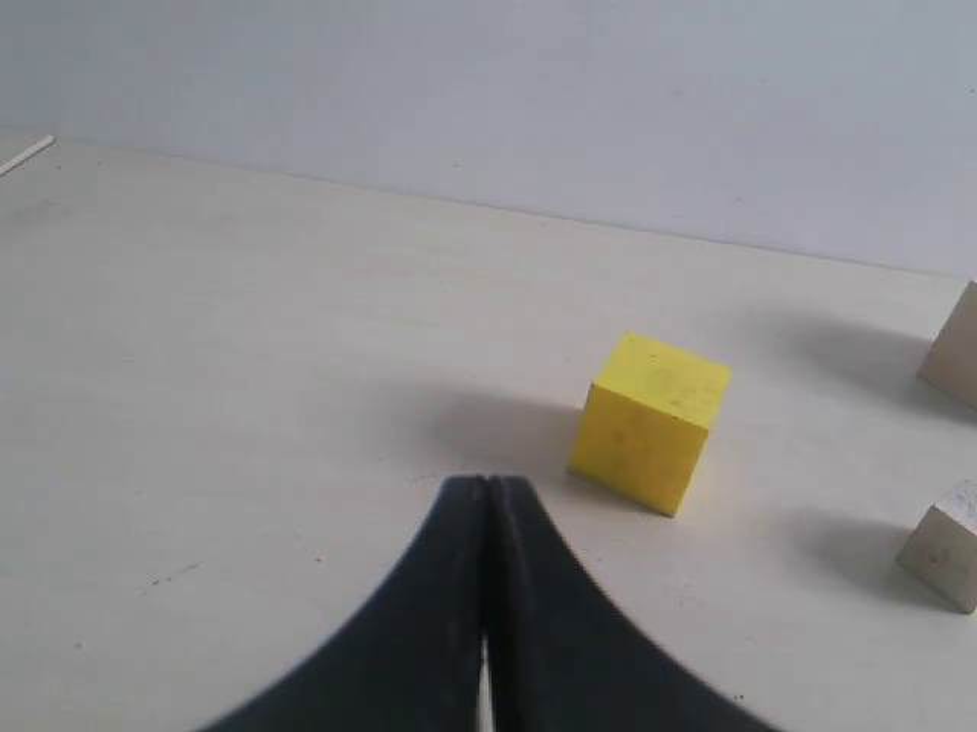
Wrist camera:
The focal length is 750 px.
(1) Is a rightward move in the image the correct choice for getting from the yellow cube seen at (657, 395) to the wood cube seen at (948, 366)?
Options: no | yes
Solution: yes
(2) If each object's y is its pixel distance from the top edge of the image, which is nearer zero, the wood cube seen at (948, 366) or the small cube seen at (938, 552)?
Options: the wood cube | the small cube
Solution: the wood cube
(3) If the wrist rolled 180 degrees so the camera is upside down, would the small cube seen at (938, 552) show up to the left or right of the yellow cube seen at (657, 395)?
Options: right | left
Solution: left
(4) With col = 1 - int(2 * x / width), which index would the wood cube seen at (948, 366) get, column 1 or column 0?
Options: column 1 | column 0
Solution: column 0
